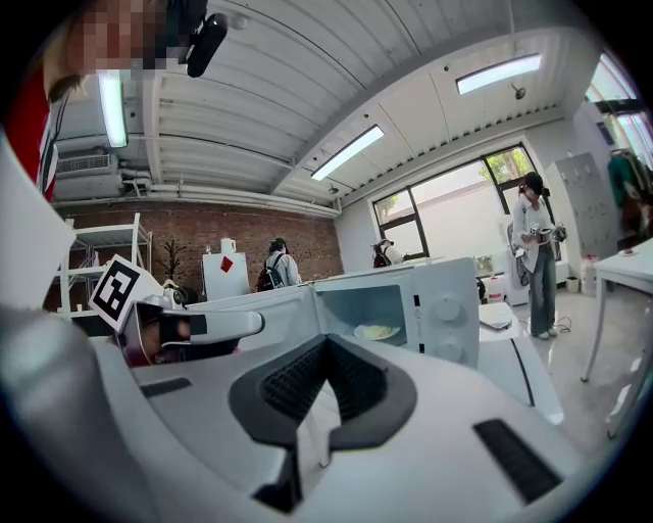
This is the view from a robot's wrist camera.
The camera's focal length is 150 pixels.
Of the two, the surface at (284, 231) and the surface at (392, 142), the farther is the surface at (284, 231).
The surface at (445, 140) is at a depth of 1.8 m.
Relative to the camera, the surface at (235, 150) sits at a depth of 1.5 m.
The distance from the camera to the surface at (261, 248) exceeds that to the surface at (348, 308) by 2.0 m.
